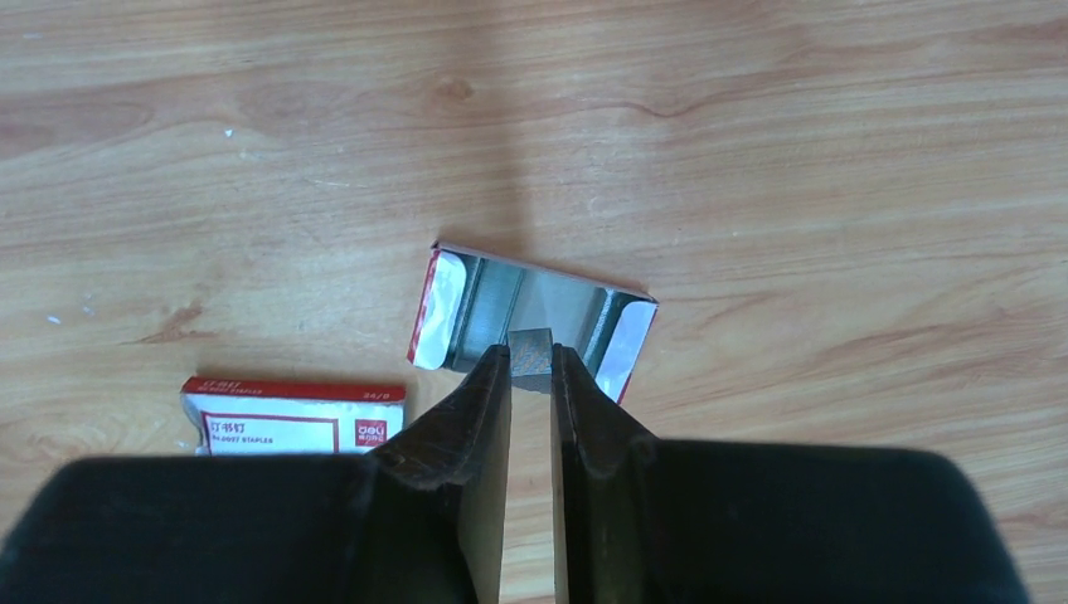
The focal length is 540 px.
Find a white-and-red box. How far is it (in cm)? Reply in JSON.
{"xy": [257, 418], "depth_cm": 16.7}
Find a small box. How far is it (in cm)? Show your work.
Pixel: (491, 295)
Edge pixels: (420, 302), (637, 354)
Size in the image = √((637 - 420)² + (354 - 302)²) = 223 px
Physical size ≈ 6.8 cm
Distance from the camera = focal length · physical size / size in the image = 540 · 6.8 / 223 = 16.5 cm
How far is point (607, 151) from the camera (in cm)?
15.7
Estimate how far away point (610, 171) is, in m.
0.159
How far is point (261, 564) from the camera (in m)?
0.030
